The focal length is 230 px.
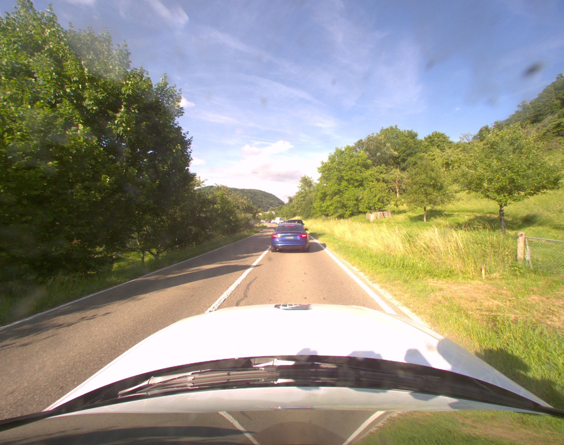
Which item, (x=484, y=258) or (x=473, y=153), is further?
(x=473, y=153)

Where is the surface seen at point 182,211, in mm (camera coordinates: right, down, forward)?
(-6067, -658, 14006)

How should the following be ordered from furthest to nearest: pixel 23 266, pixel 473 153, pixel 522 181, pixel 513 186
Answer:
1. pixel 473 153
2. pixel 513 186
3. pixel 522 181
4. pixel 23 266

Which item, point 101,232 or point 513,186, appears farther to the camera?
point 513,186

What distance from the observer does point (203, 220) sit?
14453 mm

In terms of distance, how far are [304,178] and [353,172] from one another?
34556mm

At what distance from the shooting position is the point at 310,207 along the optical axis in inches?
2392

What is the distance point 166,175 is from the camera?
356 inches

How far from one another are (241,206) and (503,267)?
30991 millimetres

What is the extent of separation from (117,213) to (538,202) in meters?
24.4

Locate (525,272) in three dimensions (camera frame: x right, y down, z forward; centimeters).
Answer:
(641, 129, 573)

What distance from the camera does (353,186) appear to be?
34772 millimetres

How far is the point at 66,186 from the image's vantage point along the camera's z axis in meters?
6.04

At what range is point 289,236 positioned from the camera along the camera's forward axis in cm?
1002

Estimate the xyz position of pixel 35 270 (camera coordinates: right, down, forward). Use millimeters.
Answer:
(-5986, 1160, 5741)

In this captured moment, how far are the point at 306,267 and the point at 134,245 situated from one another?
12089mm

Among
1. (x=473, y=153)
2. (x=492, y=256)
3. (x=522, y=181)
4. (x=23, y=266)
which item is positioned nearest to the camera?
(x=23, y=266)

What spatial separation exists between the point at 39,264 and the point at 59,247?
2.04 ft

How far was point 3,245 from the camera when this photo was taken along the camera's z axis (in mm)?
5129

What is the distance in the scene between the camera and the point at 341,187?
3487cm

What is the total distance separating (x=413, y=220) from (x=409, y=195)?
2790mm

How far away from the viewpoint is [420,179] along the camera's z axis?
1826 centimetres

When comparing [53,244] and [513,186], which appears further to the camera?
[513,186]
